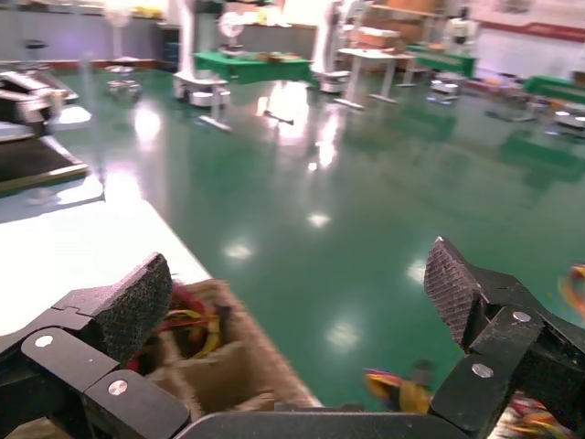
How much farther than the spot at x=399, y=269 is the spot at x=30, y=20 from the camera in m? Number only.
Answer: 2.45
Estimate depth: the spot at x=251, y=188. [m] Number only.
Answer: 3.02
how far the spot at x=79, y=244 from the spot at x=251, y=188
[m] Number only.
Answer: 2.04
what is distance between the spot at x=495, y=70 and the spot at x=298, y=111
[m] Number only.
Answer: 5.63
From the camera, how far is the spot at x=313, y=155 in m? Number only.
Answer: 3.74
